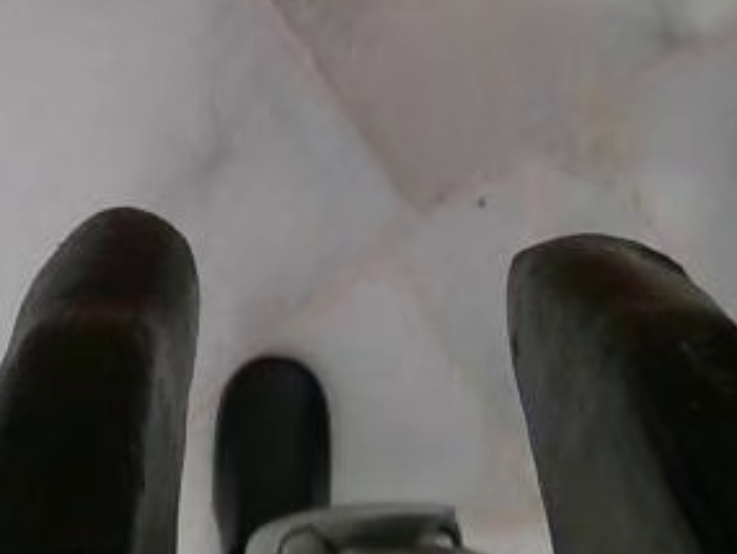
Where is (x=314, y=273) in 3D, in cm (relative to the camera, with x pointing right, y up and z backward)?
(-3.5, 0.2, -65.3)

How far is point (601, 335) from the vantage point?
0.083m

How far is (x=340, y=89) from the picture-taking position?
655 millimetres

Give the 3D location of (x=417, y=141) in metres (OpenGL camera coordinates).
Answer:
(0.029, 0.084, -0.661)

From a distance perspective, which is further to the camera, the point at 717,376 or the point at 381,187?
the point at 381,187

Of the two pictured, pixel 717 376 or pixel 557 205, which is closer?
pixel 717 376

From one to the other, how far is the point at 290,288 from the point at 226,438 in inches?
3.87

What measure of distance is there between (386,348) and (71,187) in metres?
0.217

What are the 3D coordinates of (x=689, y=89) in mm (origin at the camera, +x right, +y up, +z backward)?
(201, 119, -683)

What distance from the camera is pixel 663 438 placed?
0.234 ft

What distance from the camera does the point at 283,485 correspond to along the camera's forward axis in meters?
0.612

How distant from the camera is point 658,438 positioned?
72mm

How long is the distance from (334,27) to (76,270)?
0.590m

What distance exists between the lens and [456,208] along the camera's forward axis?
2.178 ft

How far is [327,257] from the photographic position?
65.4 centimetres

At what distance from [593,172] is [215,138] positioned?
0.237 metres

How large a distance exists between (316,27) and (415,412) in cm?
24.6

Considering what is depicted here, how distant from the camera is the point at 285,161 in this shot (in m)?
0.651

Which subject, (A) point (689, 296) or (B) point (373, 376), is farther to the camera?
(B) point (373, 376)

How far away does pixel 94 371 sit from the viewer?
7.1 cm
